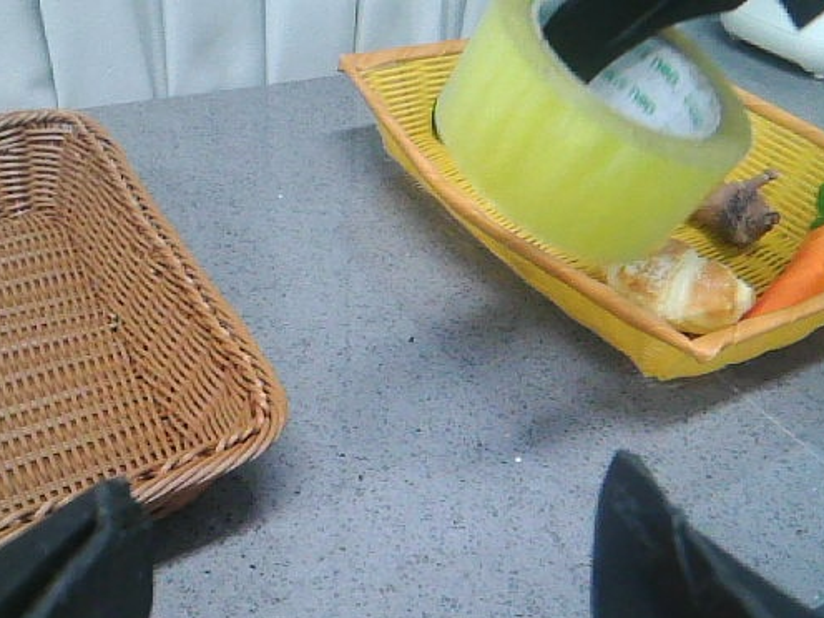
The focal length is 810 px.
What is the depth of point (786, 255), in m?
0.586
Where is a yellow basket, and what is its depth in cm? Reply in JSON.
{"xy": [401, 82], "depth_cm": 65.0}
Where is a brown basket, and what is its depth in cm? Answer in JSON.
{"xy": [50, 348], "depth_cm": 44.5}
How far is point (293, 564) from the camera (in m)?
0.369
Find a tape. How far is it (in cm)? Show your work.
Pixel: (597, 166)
Edge pixels: (461, 54), (709, 191)
Span in the image = √((709 − 461)² + (191 − 54)²) = 283 px
Real span ≈ 9.8 cm
Distance from the camera = focal length × real span / span in the image = 810 × 9.8 / 283 = 28.0 cm
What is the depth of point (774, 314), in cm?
41.9
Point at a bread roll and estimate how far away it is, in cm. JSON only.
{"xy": [688, 289], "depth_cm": 47.0}
